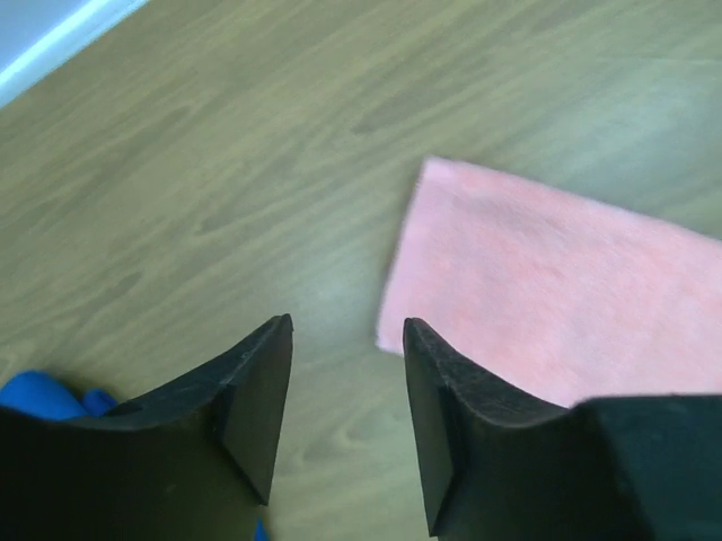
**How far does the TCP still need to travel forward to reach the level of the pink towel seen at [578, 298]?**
7.0 cm

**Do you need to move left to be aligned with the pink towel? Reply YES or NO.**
NO

